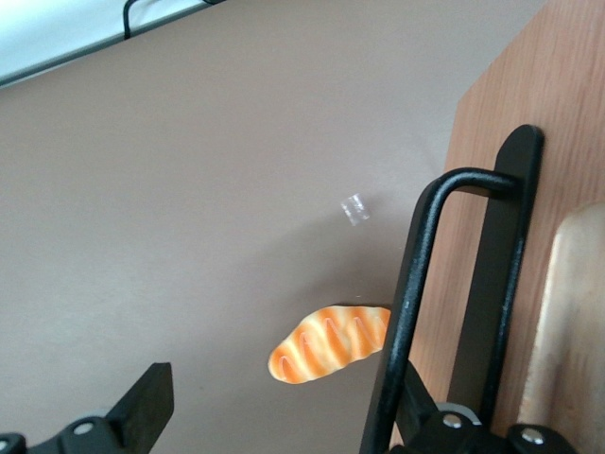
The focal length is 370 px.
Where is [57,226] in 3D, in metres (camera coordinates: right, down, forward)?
(-0.279, -0.006, 0.410)

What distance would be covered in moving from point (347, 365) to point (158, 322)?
21.0cm

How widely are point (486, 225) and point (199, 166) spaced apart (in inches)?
13.08

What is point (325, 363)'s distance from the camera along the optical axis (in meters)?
0.38

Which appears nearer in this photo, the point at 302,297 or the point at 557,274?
the point at 557,274

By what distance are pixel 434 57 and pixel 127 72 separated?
0.35 m

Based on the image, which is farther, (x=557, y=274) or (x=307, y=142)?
(x=307, y=142)

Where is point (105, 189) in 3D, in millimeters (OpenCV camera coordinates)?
(-225, -48, 411)

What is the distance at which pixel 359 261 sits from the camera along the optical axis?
39.8 centimetres

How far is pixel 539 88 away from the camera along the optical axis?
140 mm

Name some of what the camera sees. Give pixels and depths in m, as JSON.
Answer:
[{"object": "small orange bread roll", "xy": [326, 345], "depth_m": 0.377}]

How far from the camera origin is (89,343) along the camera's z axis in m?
0.40

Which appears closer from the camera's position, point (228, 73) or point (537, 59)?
point (537, 59)

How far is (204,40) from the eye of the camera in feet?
1.38

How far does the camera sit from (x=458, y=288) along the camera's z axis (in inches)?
6.39

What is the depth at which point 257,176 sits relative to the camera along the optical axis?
408mm

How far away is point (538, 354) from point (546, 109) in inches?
3.41

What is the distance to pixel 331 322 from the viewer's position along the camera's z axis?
1.256 feet
